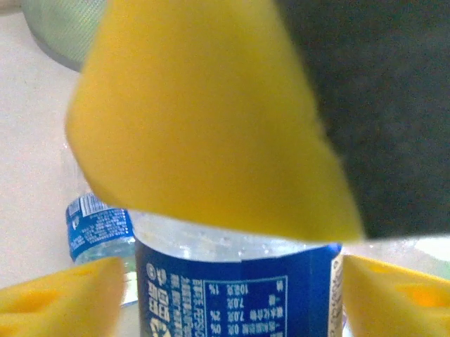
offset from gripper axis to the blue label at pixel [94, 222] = 10.2cm left, 5.6cm down
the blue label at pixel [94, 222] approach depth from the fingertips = 10.1cm
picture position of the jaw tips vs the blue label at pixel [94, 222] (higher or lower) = lower
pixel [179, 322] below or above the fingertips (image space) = below
